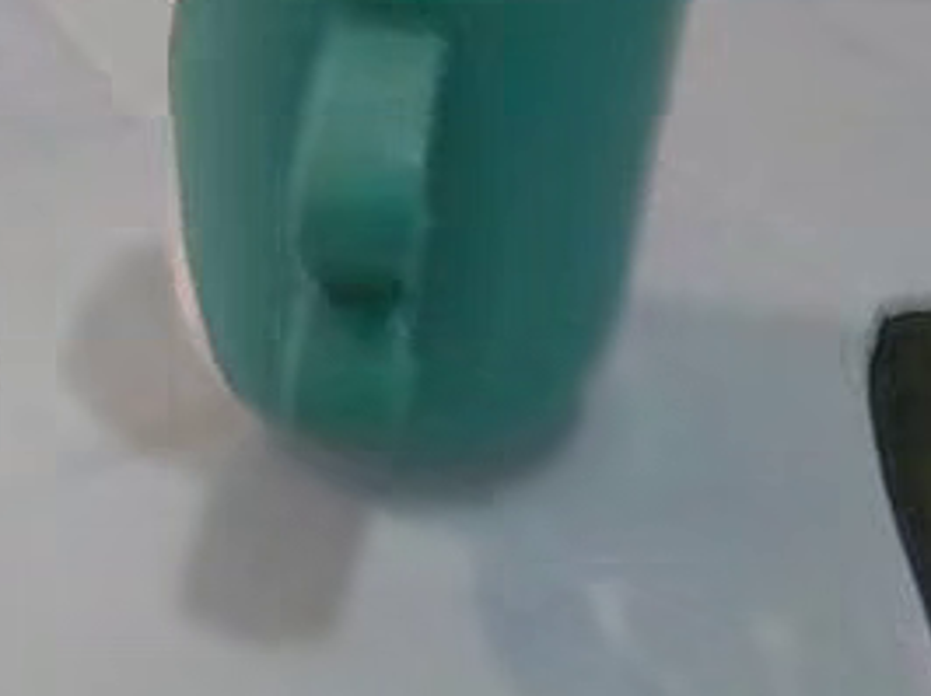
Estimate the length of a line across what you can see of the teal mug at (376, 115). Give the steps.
Real span ≈ 7.3 cm
Edges: (171, 74), (648, 170)
Span in pixels = √((648 − 171)² + (170 − 74)²) = 487 px
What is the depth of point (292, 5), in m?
0.19
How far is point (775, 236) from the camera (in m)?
0.31
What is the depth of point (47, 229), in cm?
30.8
